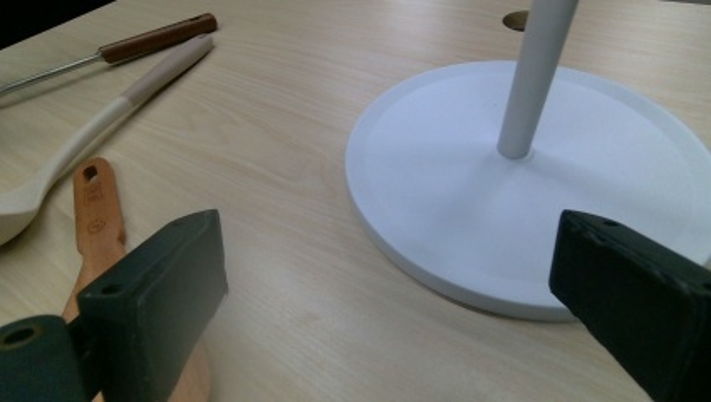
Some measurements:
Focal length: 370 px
For the log: distance between point 195,367 and point 651,237, in inches? Tell me briefly.
About 8.6 inches apart.
Distance from the spatula handle at 94,208 to point 155,319, in inches? Tell me briefly.
8.3 inches
Is point 155,319 at less than 1 inch from the camera? Yes or no?
no
